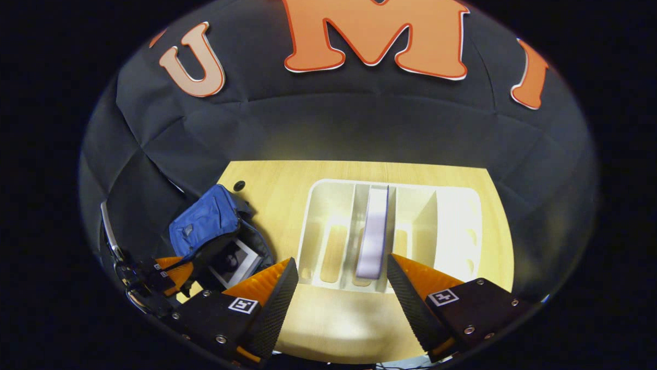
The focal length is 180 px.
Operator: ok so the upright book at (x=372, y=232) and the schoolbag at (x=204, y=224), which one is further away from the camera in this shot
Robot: schoolbag
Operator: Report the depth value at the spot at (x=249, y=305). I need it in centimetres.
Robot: 6.3
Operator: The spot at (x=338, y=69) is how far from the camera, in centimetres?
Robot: 26.7
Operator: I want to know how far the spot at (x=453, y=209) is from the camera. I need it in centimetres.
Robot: 26.9
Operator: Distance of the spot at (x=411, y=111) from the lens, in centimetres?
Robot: 32.8
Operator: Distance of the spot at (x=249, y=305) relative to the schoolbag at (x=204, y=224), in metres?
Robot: 0.491
